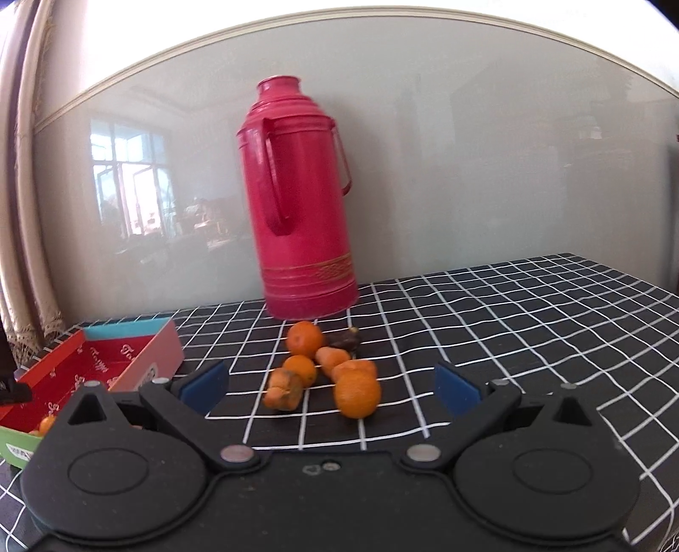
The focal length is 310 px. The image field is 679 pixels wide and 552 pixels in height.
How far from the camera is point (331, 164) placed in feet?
1.342

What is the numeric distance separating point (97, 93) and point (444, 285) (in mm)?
824

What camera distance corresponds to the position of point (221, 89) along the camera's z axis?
475 mm

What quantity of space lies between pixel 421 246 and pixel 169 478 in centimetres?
55.7

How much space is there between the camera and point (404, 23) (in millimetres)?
436

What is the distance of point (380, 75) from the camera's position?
47.1 cm

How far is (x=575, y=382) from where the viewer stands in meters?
0.201

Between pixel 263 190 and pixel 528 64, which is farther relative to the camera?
pixel 528 64

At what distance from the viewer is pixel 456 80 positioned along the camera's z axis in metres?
0.468

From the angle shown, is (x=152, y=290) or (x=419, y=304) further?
(x=152, y=290)

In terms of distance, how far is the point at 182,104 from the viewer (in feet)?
1.572

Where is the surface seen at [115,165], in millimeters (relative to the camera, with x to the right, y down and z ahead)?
(-451, -256, 506)

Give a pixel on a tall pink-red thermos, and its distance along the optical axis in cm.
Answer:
(301,203), 39.3 cm

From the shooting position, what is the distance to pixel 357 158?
1.688ft

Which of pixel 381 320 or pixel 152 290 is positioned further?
pixel 152 290

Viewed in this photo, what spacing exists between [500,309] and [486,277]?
13.7 cm

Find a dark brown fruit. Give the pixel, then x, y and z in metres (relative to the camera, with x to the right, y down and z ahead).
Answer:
[346,338], at (0.014, 0.049, 0.309)

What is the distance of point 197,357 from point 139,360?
11.3cm

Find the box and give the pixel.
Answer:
[127,361]

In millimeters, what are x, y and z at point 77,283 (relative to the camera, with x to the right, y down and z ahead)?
(-604, -13, 568)
